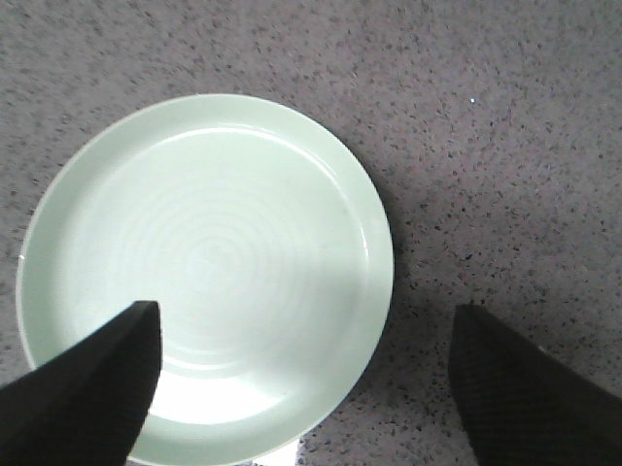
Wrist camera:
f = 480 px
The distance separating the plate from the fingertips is 15.4 centimetres.
